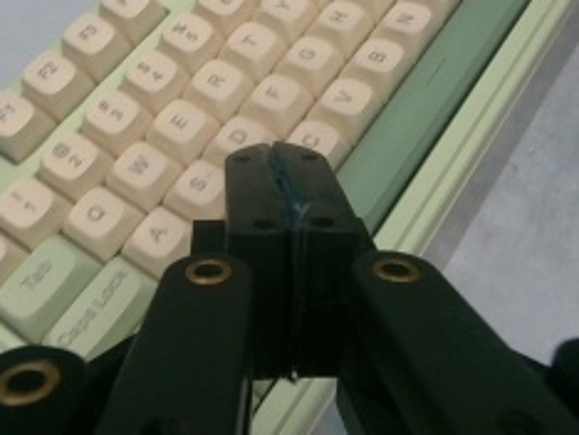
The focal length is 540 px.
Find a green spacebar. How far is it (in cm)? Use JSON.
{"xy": [379, 169], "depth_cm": 15.0}
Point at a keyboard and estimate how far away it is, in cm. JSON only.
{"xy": [350, 43], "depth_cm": 17.3}
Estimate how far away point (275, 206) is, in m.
0.093
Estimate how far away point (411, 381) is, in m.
0.061
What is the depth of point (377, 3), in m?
0.179
